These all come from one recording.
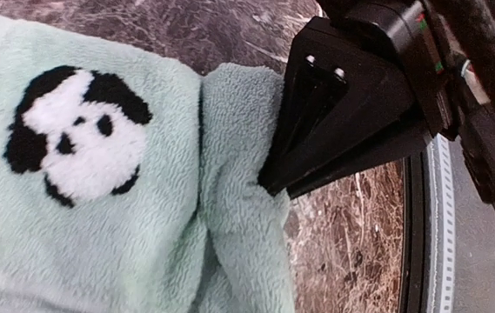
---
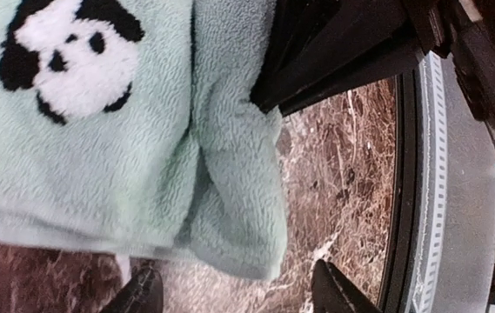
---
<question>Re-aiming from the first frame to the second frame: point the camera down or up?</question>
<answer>down</answer>
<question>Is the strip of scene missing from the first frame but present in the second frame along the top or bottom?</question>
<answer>bottom</answer>
